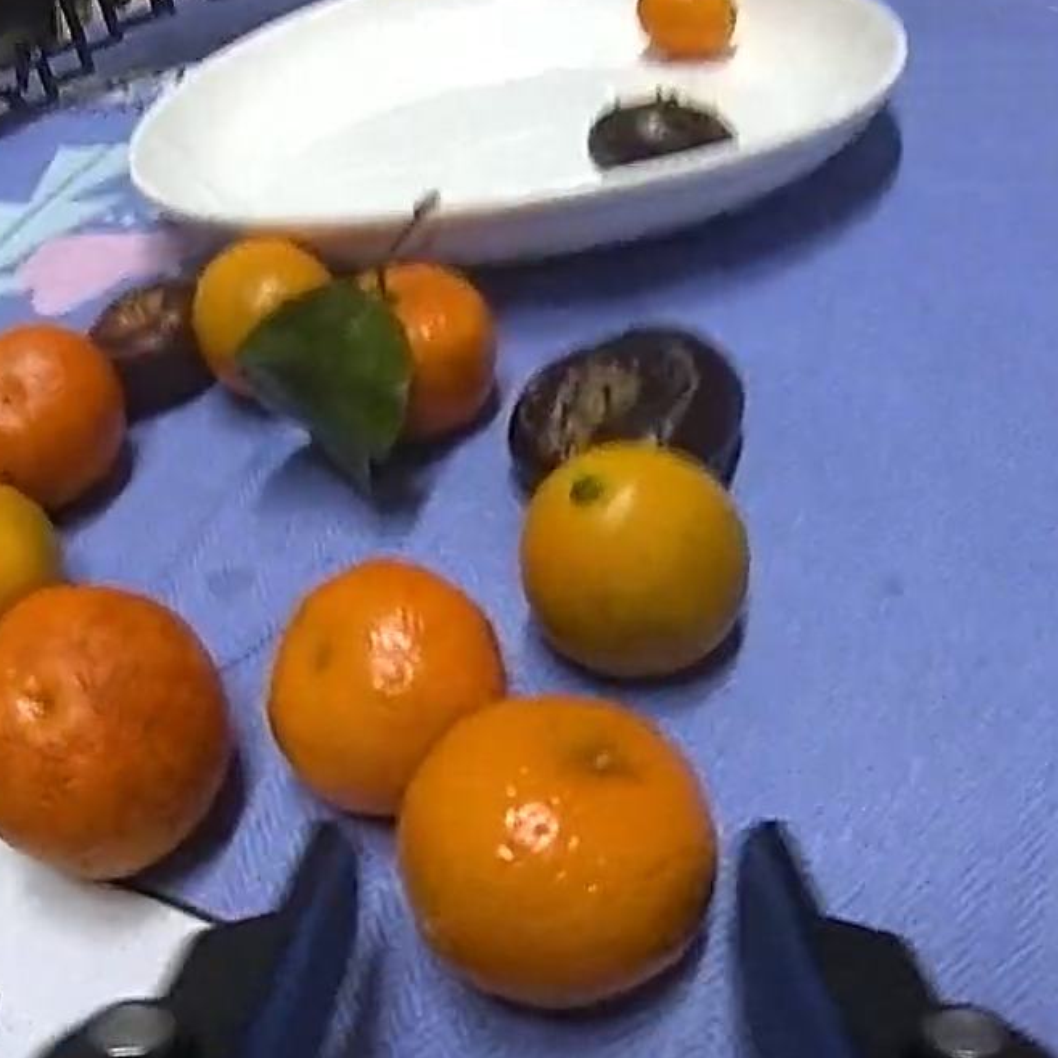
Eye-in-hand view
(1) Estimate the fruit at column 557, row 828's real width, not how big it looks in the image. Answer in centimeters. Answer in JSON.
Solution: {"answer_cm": 3.9}
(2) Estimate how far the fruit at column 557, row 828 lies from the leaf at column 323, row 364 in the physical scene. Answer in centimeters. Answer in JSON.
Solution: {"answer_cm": 10.3}
